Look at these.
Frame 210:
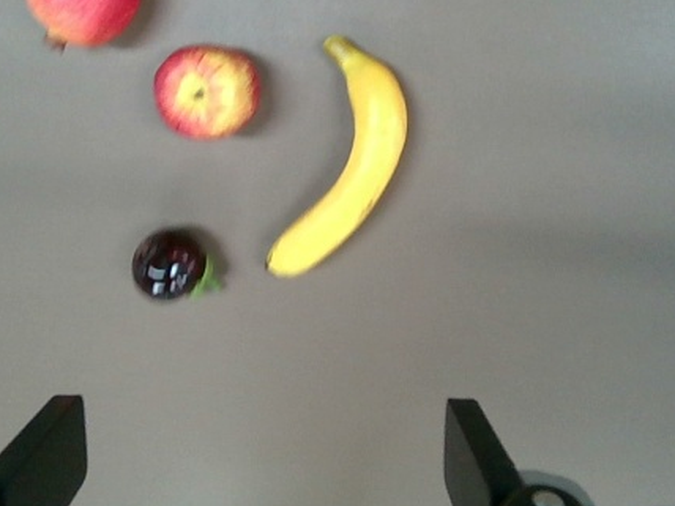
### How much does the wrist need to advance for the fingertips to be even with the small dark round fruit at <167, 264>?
319 mm.

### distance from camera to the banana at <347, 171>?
453 mm.

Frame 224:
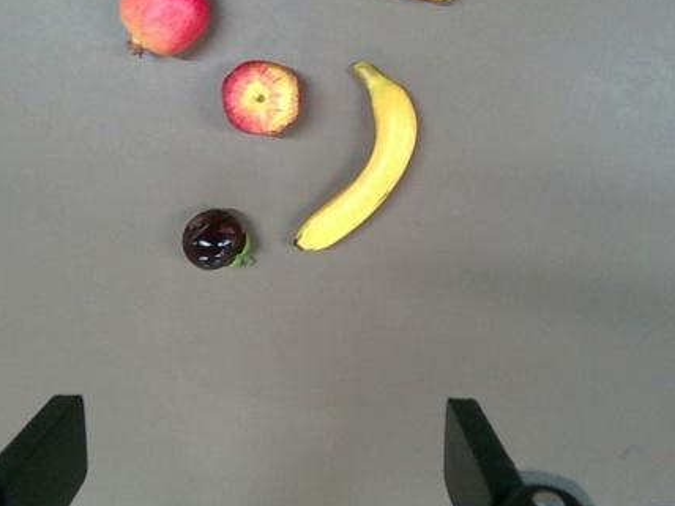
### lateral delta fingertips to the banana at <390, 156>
Right 91 mm.

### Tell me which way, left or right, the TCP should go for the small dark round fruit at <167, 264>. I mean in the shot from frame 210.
Left.

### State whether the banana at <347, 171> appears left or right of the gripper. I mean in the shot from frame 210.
Right.

